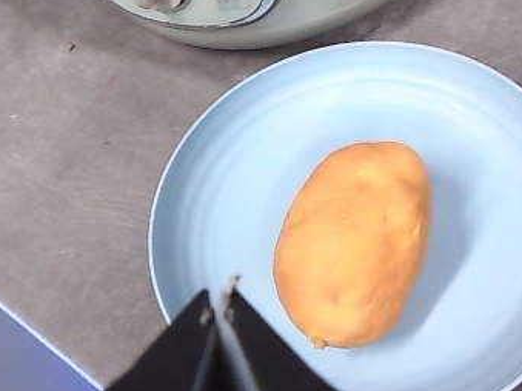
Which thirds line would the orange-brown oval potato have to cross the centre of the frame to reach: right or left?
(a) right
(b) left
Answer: (b) left
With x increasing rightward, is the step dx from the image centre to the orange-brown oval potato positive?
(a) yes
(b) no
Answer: (a) yes
